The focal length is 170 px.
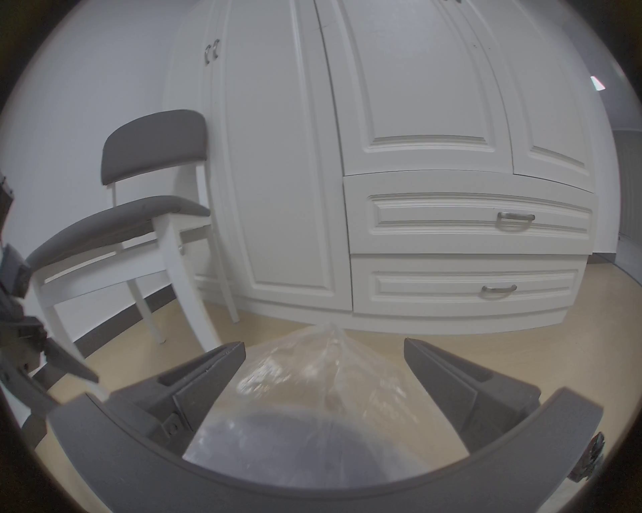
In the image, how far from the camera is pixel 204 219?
0.396 metres

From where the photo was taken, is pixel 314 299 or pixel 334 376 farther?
pixel 314 299

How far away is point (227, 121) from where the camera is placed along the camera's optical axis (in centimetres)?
40.2

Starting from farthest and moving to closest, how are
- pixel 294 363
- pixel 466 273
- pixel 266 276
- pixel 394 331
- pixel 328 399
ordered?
pixel 266 276 → pixel 394 331 → pixel 294 363 → pixel 466 273 → pixel 328 399

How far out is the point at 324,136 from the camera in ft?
1.137

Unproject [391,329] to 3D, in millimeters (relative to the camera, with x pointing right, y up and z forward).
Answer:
(212, -217, 473)

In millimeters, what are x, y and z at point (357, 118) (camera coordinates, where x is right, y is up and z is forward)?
(81, 301, 310)

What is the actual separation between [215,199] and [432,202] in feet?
2.046

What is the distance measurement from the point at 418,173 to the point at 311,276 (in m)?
0.369

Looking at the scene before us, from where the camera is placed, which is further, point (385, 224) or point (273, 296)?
point (273, 296)

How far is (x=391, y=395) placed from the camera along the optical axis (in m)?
0.285

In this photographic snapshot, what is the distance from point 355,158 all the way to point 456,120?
24.3 centimetres

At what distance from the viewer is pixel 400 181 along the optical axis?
1.064 feet

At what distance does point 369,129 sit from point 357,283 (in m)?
0.369

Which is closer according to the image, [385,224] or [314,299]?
[385,224]

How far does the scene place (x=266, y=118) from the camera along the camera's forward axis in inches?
14.48

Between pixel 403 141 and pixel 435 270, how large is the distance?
298mm

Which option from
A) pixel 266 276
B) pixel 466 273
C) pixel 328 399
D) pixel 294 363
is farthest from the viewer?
pixel 266 276

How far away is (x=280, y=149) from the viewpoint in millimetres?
389

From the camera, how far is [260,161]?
418 mm

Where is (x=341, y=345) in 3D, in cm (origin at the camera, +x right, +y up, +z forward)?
(6.0, -25.2, 46.3)

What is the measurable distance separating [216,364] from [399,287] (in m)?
0.429

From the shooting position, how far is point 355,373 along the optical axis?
360 millimetres
